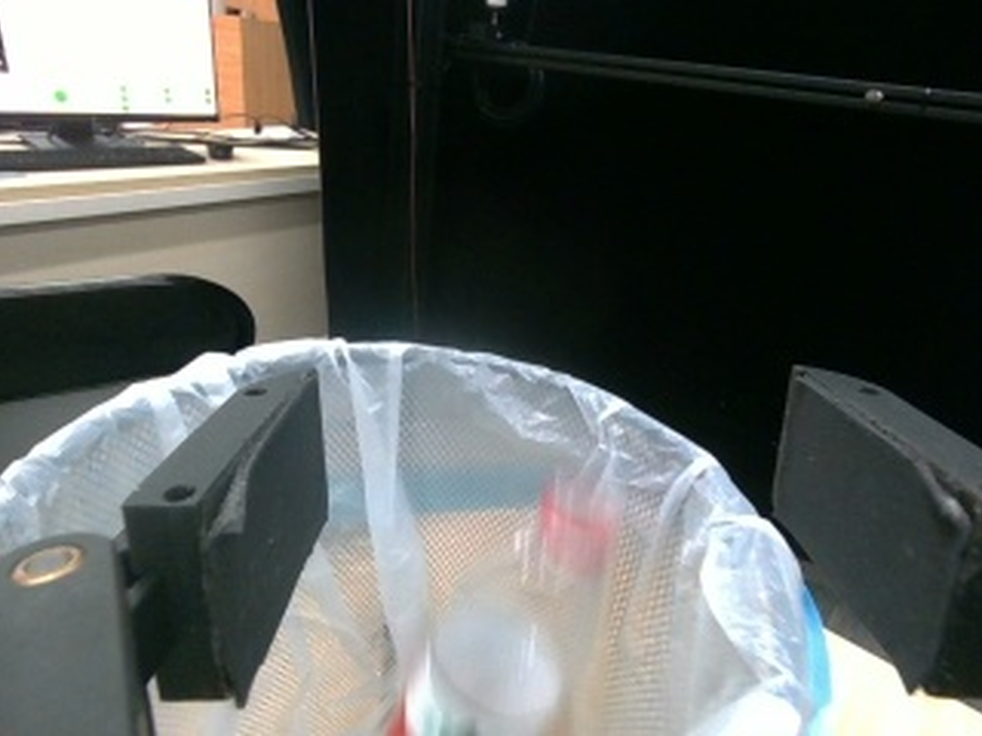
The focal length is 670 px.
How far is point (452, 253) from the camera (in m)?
1.673
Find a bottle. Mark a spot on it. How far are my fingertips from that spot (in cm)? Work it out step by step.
Where the fingertips would meet: at (545, 412), depth ≈ 11.4 cm
Bottle: at (498, 679), depth ≈ 34.4 cm
Ahead = object depth - fingertip depth = 34.4 - 11.4 = 23.0 cm
Right of the fingertips ≈ -0.4 cm
Down from the fingertips ≈ 15.4 cm
Distance = √(ahead² + right² + down²) = √(23.0² + (-0.4)² + 15.4²) = 27.7 cm
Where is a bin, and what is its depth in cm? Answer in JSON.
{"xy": [458, 424], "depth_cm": 30.6}
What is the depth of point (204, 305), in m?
0.838
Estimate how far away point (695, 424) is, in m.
1.354
